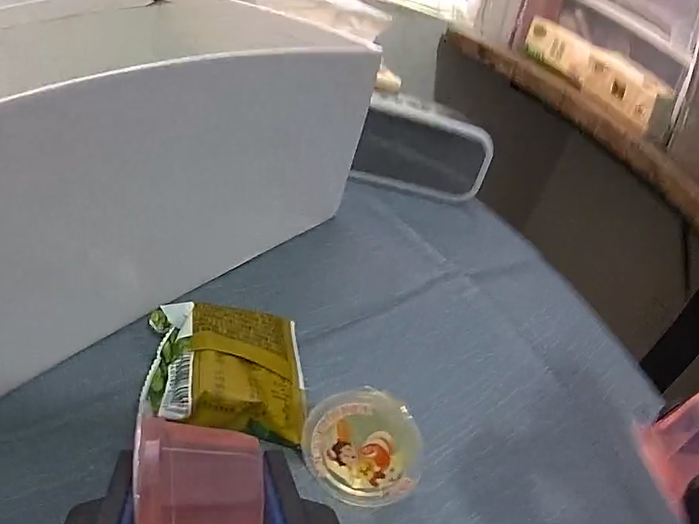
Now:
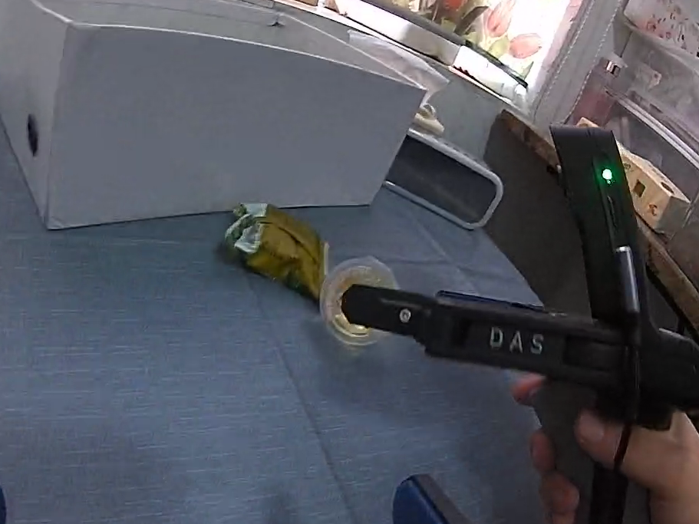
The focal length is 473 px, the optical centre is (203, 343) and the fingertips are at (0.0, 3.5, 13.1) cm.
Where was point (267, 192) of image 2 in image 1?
[192, 269]
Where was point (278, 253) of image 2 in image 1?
[226, 404]
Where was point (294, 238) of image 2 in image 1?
[244, 359]
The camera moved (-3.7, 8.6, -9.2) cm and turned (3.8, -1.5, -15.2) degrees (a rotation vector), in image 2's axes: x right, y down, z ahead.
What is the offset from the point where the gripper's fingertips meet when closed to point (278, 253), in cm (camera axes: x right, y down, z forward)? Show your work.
Same point in image 1: (226, 404)
Lens distortion: small
With the camera's turn undone = (226, 404) rotated by (-3.8, 1.5, 15.2) degrees = (217, 442)
Shift in y = 442 - 253 = 189 px
Pixels from centre = 442 - 343 = 99 px
Depth = (focal length * move down - pixels from centre * move ahead) / shift = (473 * 8.6 - 99 * (-9.2)) / 189 = (4067.8 - (-910.8)) / 189 = 4978.6 / 189 = 26.3 cm
Right of the camera ≈ 4.3 cm
Down from the camera ≈ -5.1 cm
From the fingertips = (right, down, depth) - fingertips = (4.3, -5.1, 26.3) - (0.0, 3.5, 13.1) = (4.3, -8.6, 13.2) cm
Between the fingers? no
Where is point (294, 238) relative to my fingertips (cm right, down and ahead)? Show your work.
Same point in image 1: (244, 359)
Lens distortion: small
With the camera's turn undone = (244, 359) rotated by (-3.8, 1.5, 15.2) degrees = (247, 402)
Shift in y = 402 - 238 = 164 px
Pixels from centre = 402 - 343 = 59 px
Depth = (focal length * move down - pixels from centre * move ahead) / shift = (473 * 8.6 - 59 * (-9.2)) / 164 = (4067.8 - (-542.8)) / 164 = 4610.6 / 164 = 28.1 cm
Right of the camera ≈ 5.6 cm
Down from the camera ≈ -6.5 cm
From the fingertips = (right, down, depth) - fingertips = (5.6, -6.5, 28.1) - (0.0, 3.5, 13.1) = (5.6, -10.0, 15.0) cm
Between the fingers? no
